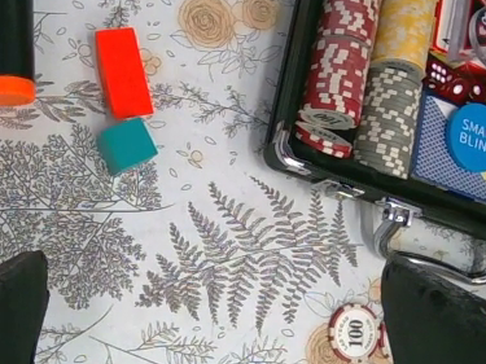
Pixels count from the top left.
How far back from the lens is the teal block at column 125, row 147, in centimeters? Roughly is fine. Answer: 32 centimeters from the camera.
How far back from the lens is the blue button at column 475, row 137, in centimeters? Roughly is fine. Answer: 40 centimeters from the camera.
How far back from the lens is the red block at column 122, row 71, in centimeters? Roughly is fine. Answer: 33 centimeters from the camera.
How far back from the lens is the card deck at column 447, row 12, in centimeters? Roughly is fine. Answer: 41 centimeters from the camera.
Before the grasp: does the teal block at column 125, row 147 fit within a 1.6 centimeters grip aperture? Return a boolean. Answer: false
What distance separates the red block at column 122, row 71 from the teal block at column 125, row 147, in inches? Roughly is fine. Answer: Roughly 2 inches in a straight line.
